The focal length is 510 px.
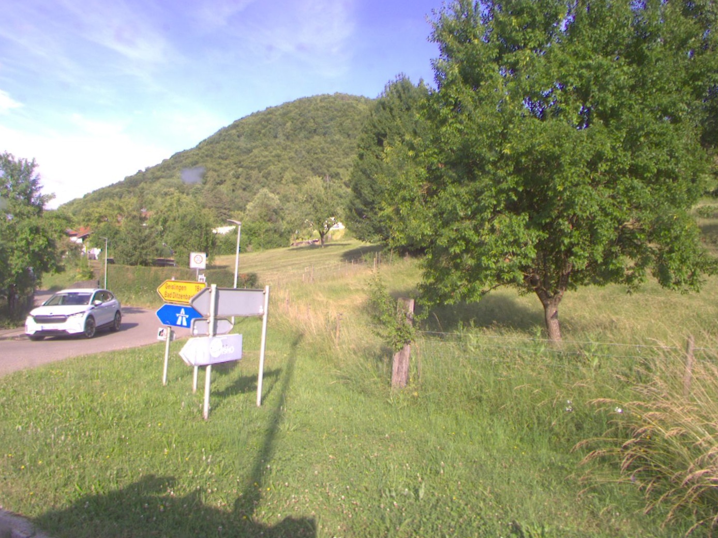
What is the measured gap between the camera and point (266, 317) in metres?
6.80

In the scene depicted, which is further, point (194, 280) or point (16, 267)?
point (194, 280)

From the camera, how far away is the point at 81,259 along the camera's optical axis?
52173 mm

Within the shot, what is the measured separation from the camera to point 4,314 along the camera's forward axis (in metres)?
18.6

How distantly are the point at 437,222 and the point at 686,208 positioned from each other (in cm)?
422

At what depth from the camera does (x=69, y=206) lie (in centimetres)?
2101

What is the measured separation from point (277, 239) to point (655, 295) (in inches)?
2623

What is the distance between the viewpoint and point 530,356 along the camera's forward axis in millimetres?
9260

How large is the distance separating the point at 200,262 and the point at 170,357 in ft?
64.7

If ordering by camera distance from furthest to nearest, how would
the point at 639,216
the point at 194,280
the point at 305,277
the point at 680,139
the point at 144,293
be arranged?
the point at 144,293 > the point at 305,277 > the point at 194,280 > the point at 639,216 > the point at 680,139

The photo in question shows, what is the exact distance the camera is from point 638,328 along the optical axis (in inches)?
483

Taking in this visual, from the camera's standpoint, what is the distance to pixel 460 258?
33.2ft

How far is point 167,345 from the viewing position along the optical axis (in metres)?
13.4

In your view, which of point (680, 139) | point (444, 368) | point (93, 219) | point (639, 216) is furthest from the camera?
point (93, 219)

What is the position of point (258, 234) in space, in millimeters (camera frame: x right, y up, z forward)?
(-15008, 4966, 74628)

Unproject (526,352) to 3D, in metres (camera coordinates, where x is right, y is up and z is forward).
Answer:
(2.98, -1.44, 9.34)

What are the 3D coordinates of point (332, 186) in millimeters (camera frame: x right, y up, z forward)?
(-3309, 9955, 63548)

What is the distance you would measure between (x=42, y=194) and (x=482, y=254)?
61.0 ft

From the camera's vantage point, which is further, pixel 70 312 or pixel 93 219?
pixel 93 219

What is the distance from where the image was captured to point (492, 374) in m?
8.30

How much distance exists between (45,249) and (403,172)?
49.4ft

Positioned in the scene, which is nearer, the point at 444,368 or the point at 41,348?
the point at 444,368

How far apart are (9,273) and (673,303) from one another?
2379cm
